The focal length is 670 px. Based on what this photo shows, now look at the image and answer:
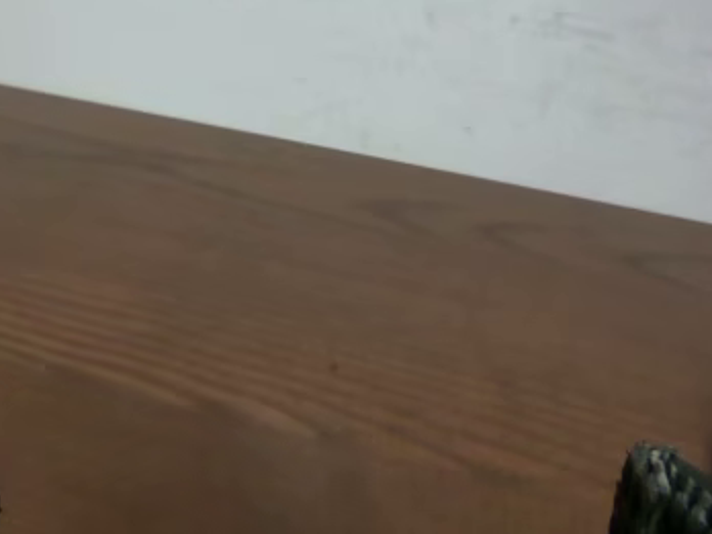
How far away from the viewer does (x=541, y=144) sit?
606mm

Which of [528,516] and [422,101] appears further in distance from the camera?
[422,101]

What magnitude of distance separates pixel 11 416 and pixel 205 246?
17.1cm

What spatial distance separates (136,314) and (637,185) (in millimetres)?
462

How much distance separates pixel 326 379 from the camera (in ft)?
1.144

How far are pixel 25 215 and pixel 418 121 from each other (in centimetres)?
34.5

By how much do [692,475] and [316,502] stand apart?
0.220 m

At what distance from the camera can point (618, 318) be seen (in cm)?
43.6

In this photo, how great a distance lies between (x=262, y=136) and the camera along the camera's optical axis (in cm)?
59.4

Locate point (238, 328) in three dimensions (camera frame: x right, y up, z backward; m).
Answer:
(-0.066, -0.034, -0.370)

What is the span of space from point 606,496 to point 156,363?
226 millimetres

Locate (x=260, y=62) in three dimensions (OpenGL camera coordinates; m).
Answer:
(-0.088, 0.187, -0.598)

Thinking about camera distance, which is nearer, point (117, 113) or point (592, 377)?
point (592, 377)

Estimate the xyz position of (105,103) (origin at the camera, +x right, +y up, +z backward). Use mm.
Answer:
(-249, 163, -639)

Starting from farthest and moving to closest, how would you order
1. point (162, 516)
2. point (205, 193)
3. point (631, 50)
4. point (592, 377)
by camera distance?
point (631, 50), point (205, 193), point (592, 377), point (162, 516)

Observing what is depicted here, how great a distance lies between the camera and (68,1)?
58.8cm

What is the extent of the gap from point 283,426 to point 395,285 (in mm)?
141

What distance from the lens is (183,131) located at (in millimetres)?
579

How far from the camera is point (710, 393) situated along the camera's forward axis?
38.7 centimetres

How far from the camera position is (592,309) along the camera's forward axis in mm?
440

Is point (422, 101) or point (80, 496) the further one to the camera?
point (422, 101)

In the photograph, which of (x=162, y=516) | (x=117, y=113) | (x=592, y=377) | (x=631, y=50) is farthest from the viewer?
(x=117, y=113)

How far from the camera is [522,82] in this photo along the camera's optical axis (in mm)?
578
